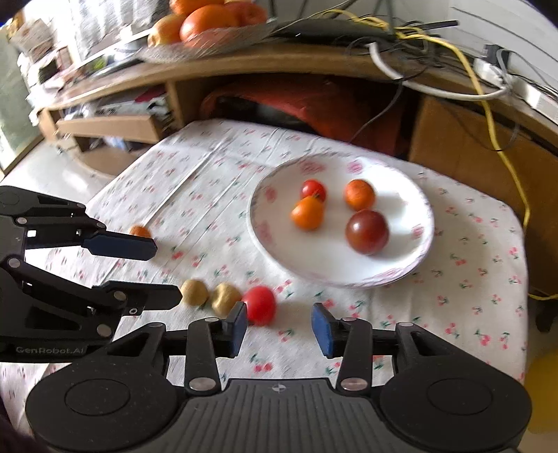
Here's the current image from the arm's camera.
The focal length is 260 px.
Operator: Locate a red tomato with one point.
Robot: <260, 305>
